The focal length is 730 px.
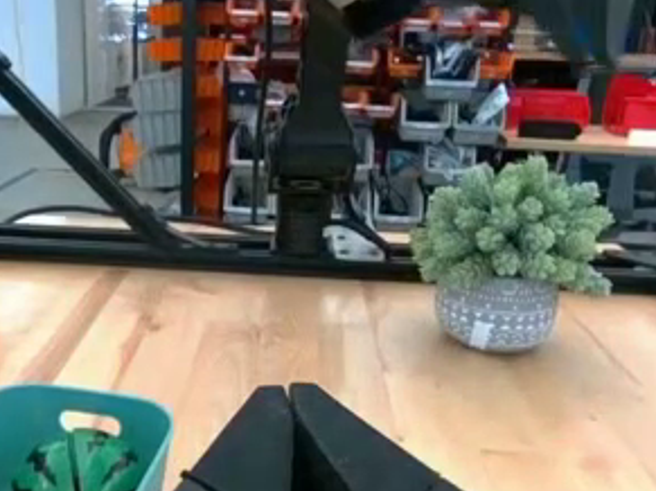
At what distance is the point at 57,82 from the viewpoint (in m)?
4.71

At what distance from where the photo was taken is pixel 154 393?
1.573 feet

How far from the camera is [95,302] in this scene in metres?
0.62

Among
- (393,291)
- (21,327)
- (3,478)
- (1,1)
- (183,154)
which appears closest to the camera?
(3,478)

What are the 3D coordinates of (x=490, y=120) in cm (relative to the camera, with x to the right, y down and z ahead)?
(44.8, -35.3, 219.2)

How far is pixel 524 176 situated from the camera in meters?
0.57

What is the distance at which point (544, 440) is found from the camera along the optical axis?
0.47 metres

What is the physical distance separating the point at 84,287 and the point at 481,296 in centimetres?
35.4

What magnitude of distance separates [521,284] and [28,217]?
0.56 m

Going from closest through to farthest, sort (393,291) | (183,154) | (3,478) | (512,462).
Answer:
(3,478) → (512,462) → (393,291) → (183,154)

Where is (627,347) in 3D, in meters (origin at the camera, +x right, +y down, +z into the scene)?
(0.235, 0.083, 0.618)

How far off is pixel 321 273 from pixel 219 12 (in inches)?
72.63

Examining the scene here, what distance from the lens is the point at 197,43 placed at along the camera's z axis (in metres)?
2.42

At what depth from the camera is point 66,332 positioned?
0.56 metres

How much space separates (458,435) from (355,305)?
0.723 ft

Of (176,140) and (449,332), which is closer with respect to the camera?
(449,332)

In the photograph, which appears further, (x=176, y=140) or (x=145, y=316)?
(x=176, y=140)

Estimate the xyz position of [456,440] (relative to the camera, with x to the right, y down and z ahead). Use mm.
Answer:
(77, 121, 461)

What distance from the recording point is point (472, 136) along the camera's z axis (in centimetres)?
214.8

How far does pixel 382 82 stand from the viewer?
2207 mm

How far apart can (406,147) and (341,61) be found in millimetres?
1608

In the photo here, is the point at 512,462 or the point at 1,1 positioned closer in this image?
the point at 512,462

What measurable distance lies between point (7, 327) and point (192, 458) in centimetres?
23.9
